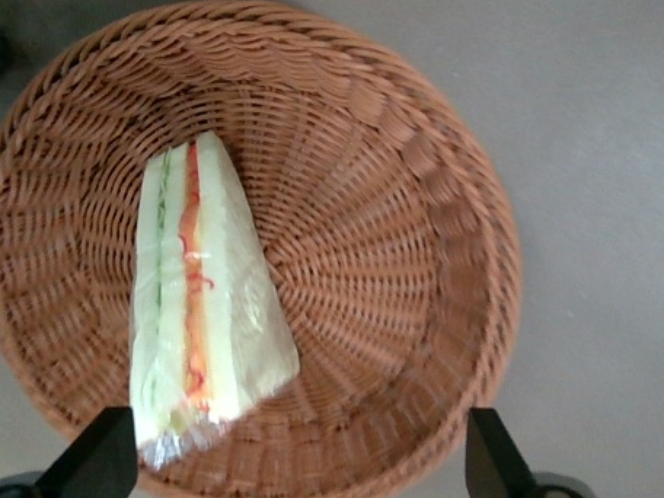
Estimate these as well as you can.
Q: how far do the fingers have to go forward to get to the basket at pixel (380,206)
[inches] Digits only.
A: 6.6
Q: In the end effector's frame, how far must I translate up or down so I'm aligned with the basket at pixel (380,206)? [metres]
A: 0.042 up
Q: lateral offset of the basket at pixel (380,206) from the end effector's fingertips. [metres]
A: 0.032 to the right
